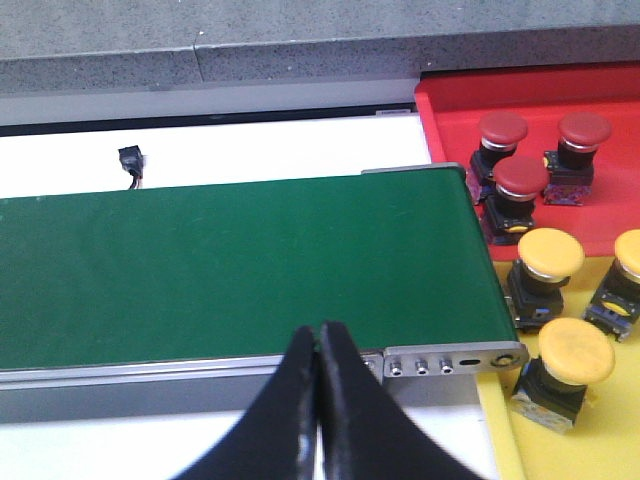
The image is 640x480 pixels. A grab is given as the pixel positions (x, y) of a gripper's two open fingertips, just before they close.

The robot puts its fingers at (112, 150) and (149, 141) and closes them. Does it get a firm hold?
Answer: No

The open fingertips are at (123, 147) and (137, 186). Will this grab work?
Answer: No

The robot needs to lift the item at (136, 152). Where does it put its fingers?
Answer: [[114, 168], [152, 159]]

